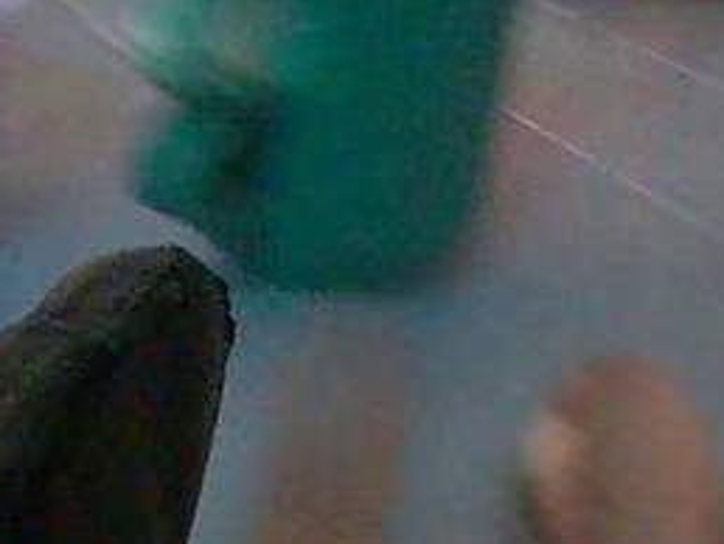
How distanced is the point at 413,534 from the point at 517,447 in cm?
3.6

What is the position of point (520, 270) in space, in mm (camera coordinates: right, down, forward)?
(41, 0, 287)

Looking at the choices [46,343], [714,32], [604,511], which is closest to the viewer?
[46,343]

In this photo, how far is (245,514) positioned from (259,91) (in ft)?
0.275

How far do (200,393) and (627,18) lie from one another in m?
0.470

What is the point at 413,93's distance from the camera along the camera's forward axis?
226mm

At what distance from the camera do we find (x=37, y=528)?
0.067 m

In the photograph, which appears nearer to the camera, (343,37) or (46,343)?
(46,343)

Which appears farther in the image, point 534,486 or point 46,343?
point 534,486

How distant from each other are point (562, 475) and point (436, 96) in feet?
0.259

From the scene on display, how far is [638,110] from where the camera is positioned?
1.339ft

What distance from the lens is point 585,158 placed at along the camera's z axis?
35.9 cm

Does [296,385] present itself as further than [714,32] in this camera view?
No

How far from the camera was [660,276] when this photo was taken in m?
0.295

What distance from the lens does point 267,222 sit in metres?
0.248

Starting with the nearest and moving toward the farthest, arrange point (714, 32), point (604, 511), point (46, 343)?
point (46, 343)
point (604, 511)
point (714, 32)

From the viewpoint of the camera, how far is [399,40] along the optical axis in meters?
0.219

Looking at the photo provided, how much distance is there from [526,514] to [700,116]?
0.253 metres

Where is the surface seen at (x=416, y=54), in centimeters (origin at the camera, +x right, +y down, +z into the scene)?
(1.1, -4.3, 22.1)

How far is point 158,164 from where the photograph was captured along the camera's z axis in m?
0.238

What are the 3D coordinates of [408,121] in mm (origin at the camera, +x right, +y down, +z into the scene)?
(10, -30, 229)

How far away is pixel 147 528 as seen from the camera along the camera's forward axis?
3.23 inches

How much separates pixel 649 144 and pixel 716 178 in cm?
3.0
